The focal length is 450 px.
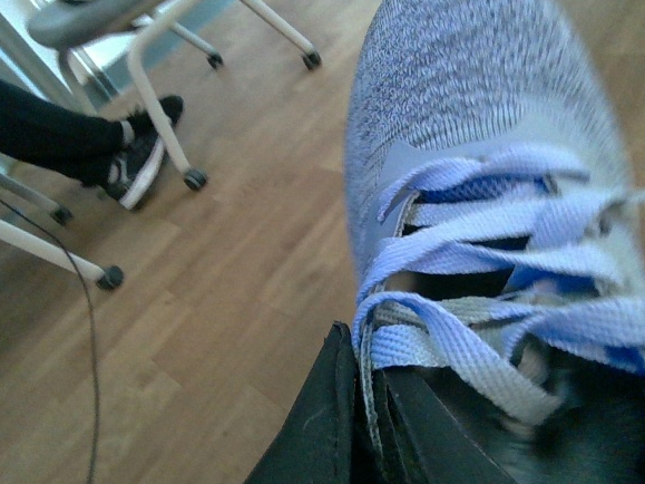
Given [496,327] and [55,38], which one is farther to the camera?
[55,38]

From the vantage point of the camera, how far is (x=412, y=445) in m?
0.064

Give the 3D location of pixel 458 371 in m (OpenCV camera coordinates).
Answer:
(0.025, 0.024, 0.081)

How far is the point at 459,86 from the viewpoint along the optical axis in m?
0.125

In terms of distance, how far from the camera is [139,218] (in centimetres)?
120.7

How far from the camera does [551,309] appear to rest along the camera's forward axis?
8.1 cm

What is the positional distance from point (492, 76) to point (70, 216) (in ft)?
4.934

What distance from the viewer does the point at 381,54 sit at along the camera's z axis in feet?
0.491

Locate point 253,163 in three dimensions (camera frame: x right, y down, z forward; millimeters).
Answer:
(-180, -204, 1155)

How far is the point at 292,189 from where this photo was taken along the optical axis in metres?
1.027

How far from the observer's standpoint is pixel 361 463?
3.06 inches

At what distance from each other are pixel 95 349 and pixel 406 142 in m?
1.001

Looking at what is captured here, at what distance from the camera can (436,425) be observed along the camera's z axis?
0.067m

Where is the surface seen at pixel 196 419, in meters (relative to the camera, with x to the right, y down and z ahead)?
(-0.209, 0.295, 0.732)

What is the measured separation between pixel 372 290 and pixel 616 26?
43.90 inches

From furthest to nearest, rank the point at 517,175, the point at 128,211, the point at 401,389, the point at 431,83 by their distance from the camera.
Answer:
the point at 128,211 > the point at 431,83 > the point at 517,175 > the point at 401,389

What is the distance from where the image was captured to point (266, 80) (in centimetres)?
142.2

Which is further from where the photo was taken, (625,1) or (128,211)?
(128,211)

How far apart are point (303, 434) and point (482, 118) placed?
0.297ft

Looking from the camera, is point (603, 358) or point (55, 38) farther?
point (55, 38)

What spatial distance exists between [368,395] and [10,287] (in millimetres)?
1486

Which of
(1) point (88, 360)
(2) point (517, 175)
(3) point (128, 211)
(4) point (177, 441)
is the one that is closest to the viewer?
(2) point (517, 175)

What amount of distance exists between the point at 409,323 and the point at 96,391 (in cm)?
95.5
